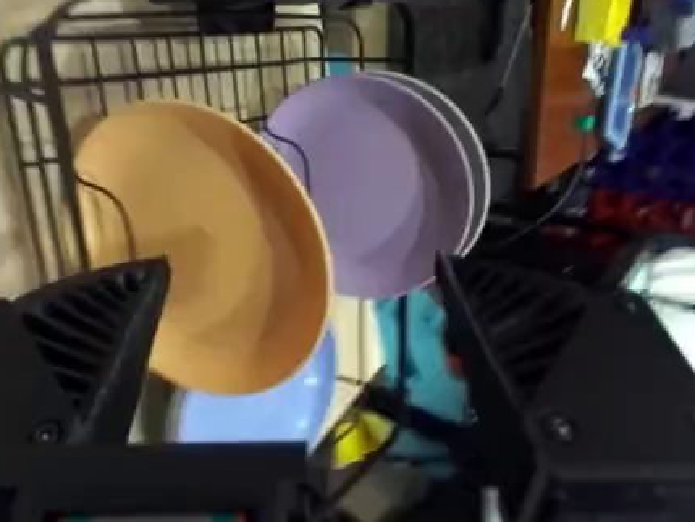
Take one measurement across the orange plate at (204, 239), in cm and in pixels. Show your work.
Physical size ≈ 16.9 cm
Edge pixels: (129, 106), (284, 378)
Size in pixels = √((284 − 129)² + (378 − 106)²) = 313 px
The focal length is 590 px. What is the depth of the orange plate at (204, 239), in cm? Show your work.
Distance = focal length × physical size / size in pixels = 590 × 16.9 / 313 = 31.9 cm
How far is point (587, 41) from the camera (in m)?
1.382
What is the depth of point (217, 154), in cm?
31.6
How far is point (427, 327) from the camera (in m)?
2.327
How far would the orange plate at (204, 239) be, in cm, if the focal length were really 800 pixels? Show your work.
Distance = focal length × physical size / size in pixels = 800 × 16.9 / 313 = 43.2 cm
